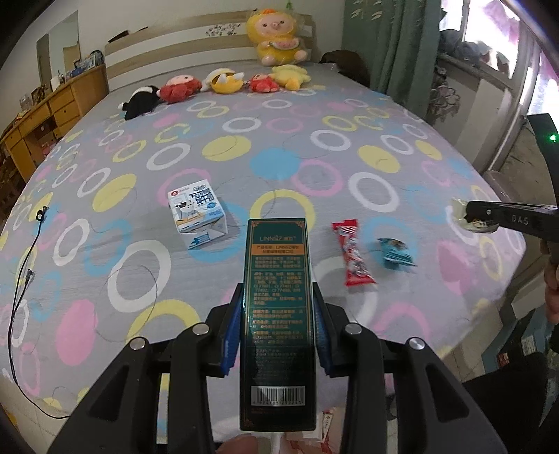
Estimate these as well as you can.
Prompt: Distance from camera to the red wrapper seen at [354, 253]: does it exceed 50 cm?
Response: nope

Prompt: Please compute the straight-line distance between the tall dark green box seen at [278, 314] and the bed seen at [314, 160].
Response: 38.0 cm

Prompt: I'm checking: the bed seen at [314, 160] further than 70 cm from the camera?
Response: nope

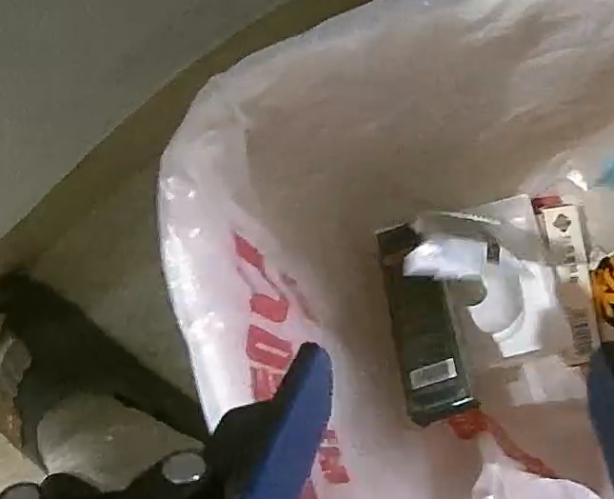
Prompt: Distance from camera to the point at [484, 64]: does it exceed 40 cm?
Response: nope

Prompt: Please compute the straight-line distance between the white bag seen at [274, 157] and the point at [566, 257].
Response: 20.0 cm

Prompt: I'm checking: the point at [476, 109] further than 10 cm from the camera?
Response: yep

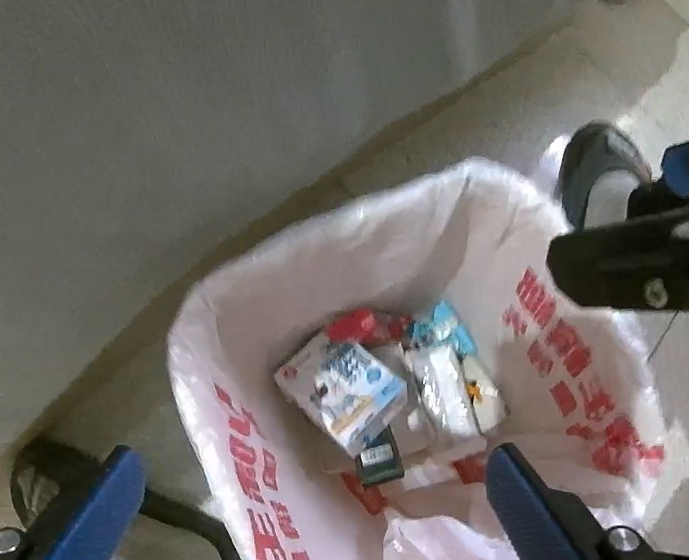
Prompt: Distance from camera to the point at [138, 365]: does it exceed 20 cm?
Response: yep

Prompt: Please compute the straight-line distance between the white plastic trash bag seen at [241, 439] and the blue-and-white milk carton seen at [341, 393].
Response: 11.0 cm

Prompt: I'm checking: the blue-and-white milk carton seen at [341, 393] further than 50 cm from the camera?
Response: nope

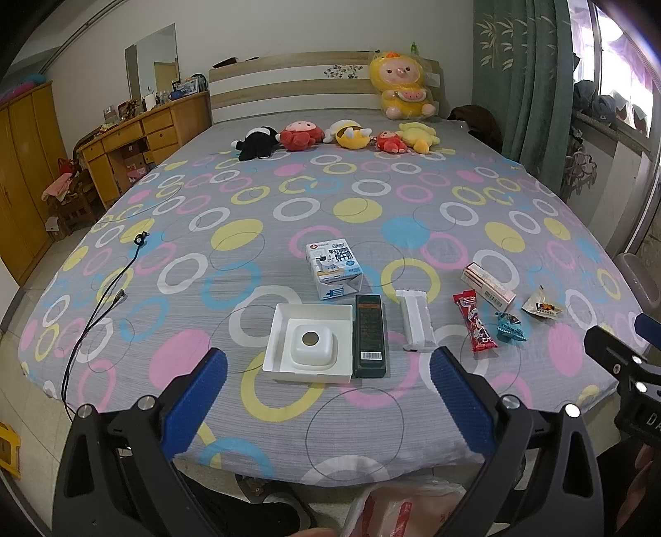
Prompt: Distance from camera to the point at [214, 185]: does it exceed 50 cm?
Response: yep

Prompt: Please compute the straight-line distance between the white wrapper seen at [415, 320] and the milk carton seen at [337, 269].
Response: 12.8 cm

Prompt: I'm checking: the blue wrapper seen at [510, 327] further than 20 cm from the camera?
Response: yep

